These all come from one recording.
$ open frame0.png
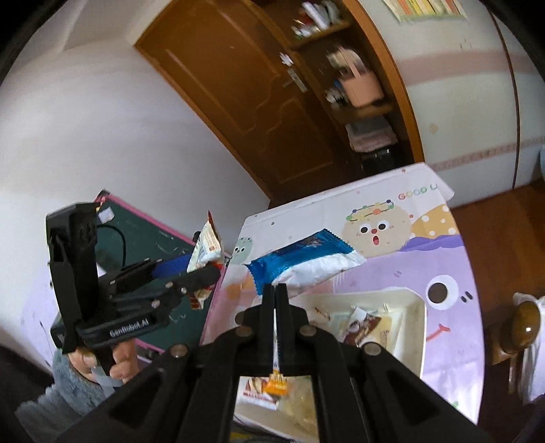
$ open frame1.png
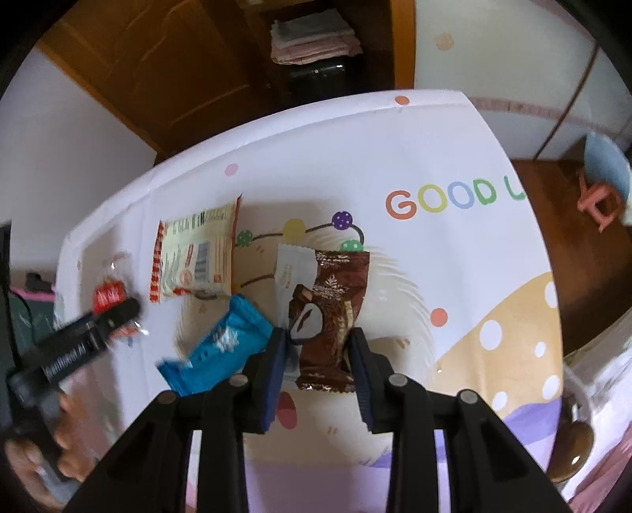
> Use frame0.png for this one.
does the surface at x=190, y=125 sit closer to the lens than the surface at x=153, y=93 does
No
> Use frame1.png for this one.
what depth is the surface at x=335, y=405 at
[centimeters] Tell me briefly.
I'd estimate 12.2 centimetres.
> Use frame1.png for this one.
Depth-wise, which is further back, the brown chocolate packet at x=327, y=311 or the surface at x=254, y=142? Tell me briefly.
Probably the surface at x=254, y=142.
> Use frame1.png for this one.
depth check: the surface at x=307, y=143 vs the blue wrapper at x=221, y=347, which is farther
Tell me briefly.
Farther: the surface at x=307, y=143
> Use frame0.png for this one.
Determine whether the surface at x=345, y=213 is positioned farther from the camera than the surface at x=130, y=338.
Yes
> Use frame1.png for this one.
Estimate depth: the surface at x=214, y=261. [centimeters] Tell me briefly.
Somewhere near 14.1 centimetres.
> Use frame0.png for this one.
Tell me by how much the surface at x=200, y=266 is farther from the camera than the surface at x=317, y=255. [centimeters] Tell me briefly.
Close to 3.8 centimetres.
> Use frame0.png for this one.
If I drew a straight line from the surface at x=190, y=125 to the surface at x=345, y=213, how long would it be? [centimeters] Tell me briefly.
I get 138.7 centimetres.
